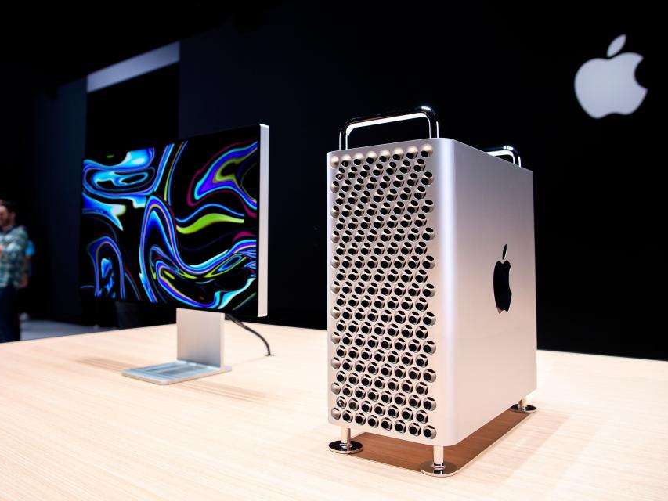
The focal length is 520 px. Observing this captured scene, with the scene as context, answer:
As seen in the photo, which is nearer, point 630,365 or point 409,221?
point 409,221

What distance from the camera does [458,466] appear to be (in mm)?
615

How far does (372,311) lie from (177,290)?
62 centimetres

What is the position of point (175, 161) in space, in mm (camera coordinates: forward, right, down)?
(1115, -345, -194)

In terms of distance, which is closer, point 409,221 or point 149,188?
point 409,221

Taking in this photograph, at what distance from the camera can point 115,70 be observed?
16.4ft

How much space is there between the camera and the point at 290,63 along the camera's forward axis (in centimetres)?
333

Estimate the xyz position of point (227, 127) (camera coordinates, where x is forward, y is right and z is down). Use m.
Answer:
(3.65, -0.76, -0.88)

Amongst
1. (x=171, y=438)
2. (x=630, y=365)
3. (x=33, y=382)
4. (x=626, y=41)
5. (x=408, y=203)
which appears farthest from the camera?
(x=626, y=41)

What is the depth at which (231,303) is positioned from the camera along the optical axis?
100cm

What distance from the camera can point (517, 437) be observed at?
72cm

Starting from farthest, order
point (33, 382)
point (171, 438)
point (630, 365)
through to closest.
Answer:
point (630, 365) → point (33, 382) → point (171, 438)

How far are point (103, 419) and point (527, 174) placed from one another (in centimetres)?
77

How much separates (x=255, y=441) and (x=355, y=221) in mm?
333

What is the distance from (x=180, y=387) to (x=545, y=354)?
93 cm

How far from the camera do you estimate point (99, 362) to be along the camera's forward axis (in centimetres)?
121

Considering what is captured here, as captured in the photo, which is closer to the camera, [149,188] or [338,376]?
[338,376]

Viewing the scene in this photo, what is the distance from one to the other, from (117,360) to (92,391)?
28 cm

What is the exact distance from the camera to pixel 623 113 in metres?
2.30

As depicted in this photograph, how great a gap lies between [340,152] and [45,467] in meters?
0.52

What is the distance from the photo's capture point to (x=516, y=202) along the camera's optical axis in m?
0.77

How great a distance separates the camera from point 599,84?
2.37 metres

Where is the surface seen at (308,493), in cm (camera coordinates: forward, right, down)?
(54, -3, 25)
